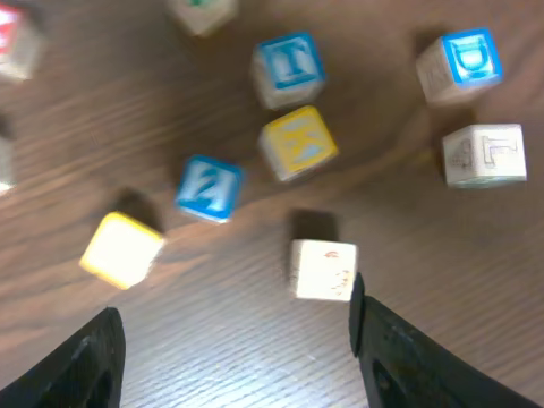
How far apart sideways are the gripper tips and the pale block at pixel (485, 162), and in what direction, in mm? Roughly 144 millimeters right for the pale block at pixel (485, 162).
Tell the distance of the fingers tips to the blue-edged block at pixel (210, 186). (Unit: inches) Approximately 4.4 inches.
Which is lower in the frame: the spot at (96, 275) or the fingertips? In the frame, the fingertips appear lower than the spot at (96, 275).
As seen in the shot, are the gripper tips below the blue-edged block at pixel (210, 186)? Yes.
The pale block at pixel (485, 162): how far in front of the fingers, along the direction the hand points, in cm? 12.7 centimeters forward.
